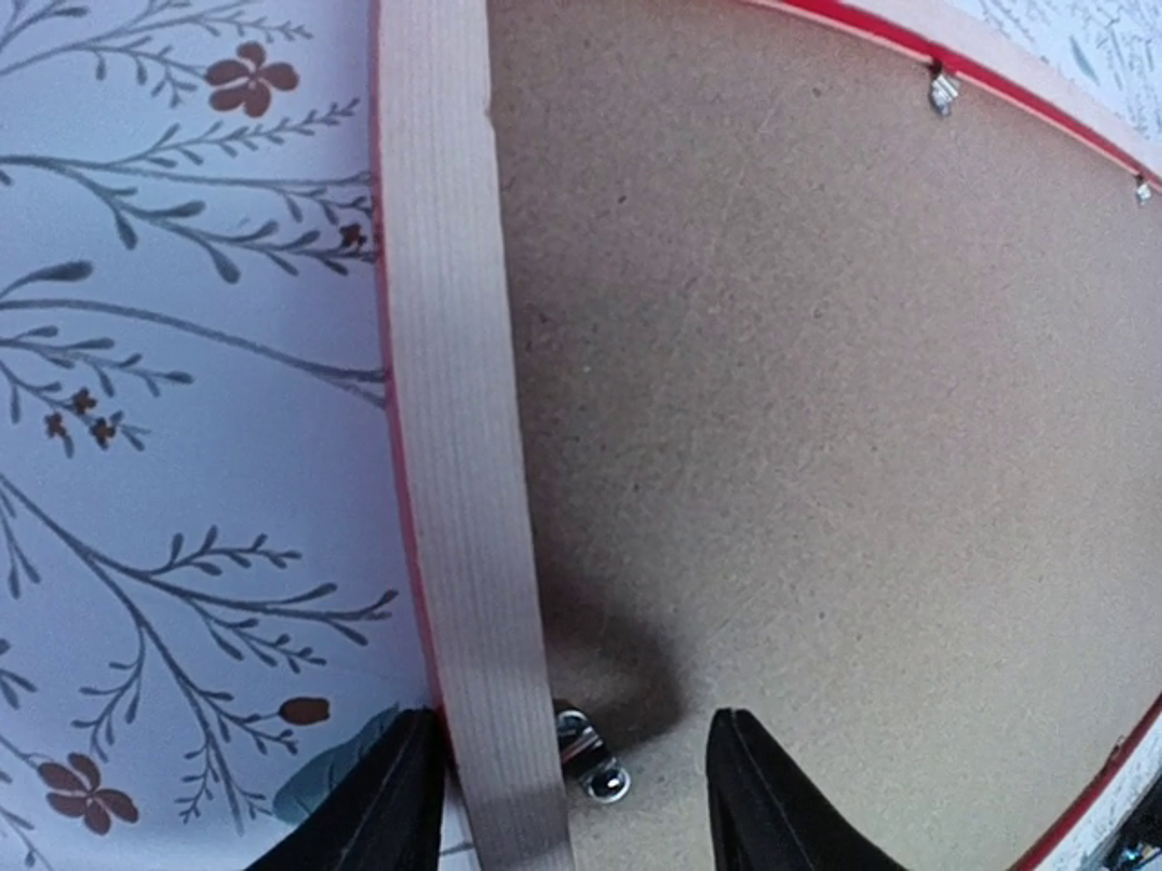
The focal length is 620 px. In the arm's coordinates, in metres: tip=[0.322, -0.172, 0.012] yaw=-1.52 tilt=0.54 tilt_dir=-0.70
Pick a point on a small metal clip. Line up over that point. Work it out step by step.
Small metal clip: at (587, 761)
Where the gripper would land: (561, 719)
Error right in the image ≈ 0.004 m
Error up in the image ≈ -0.010 m
Image right, in the arm's axes = (cos(yaw), sin(yaw)) = (cos(-1.52), sin(-1.52)) = (0.051, -0.999)
Image up, in the arm's axes = (-sin(yaw), cos(yaw)) = (0.999, 0.051)
Move = error right * image right + error up * image up = 0.004 * (0.051, -0.999) + (-0.010) * (0.999, 0.051) = (-0.010, -0.005) m
New position = tip + move = (0.322, -0.172) + (-0.010, -0.005) = (0.312, -0.177) m
Distance to move = sqrt((-0.010)^2 + (-0.005)^2) = 0.011 m
Lined up before the move (within 0.02 m)? 0.011 < 0.02, so yes
